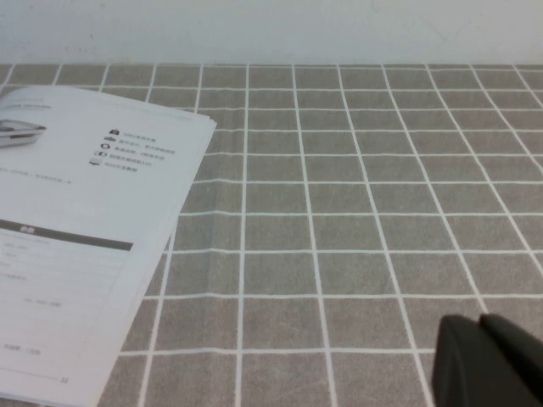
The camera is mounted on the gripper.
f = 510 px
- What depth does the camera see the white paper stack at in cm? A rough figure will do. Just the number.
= 38
